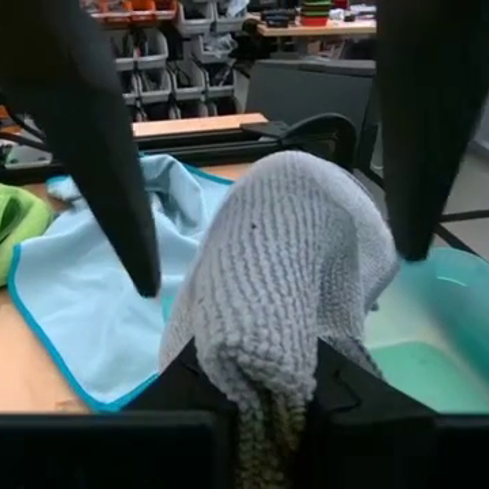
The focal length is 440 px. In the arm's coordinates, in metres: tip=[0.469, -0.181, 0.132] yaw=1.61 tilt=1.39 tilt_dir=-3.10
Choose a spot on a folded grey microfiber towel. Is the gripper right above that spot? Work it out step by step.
Folded grey microfiber towel: pixel (287, 265)
Spot straight below the gripper: (243, 320)
Error right in the picture ≈ 0.007 m
Error up in the picture ≈ -0.011 m (as if seen from straight overhead; perspective puts the point's pixel above the landing spot)
Picture right, in the arm's axes = (cos(yaw), sin(yaw)) = (cos(1.61), sin(1.61)) = (-0.039, 0.999)
Picture up, in the arm's axes = (-sin(yaw), cos(yaw)) = (-0.999, -0.039)
Move = error right × picture right + error up × picture up = 0.007 × (-0.039, 0.999) + (-0.011) × (-0.999, -0.039) = (0.011, 0.007) m
New position = tip + move = (0.469, -0.181) + (0.011, 0.007) = (0.480, -0.174) m
Distance to move = √(0.011² + 0.007²) = 0.013 m
Lined up (within 0.02 m)? 0.013 < 0.02, so yes
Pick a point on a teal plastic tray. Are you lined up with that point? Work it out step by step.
Teal plastic tray: pixel (470, 338)
Spot straight below the gripper: (243, 320)
Error right in the picture ≈ 0.150 m
Error up in the picture ≈ 0.113 m (as if seen from straight overhead; perspective puts the point's pixel below the landing spot)
Picture right, in the arm's axes = (cos(yaw), sin(yaw)) = (cos(1.61), sin(1.61)) = (-0.039, 0.999)
Picture up, in the arm's axes = (-sin(yaw), cos(yaw)) = (-0.999, -0.039)
Move = error right × picture right + error up × picture up = 0.150 × (-0.039, 0.999) + 0.113 × (-0.999, -0.039) = (-0.119, 0.145) m
New position = tip + move = (0.469, -0.181) + (-0.119, 0.145) = (0.350, -0.036) m
Distance to move = √((-0.119)² + 0.145²) = 0.188 m
Lined up (within 0.02 m)? 0.188 ≥ 0.02, so no
